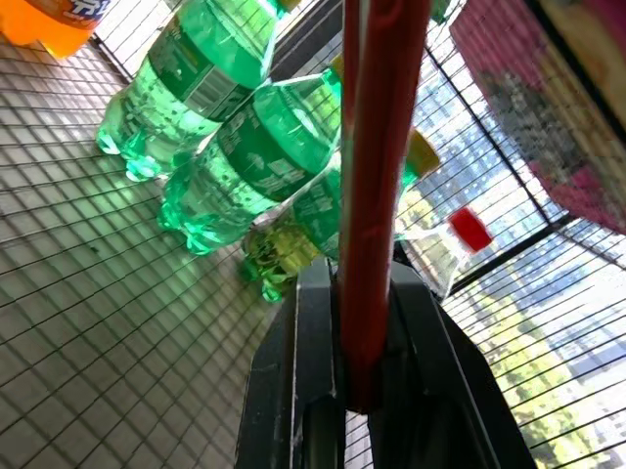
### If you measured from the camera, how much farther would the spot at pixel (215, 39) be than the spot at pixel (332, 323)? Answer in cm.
14.2

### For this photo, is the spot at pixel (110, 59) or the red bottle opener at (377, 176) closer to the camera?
red bottle opener at (377, 176)

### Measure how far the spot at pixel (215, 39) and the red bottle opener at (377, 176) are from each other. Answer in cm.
19.1

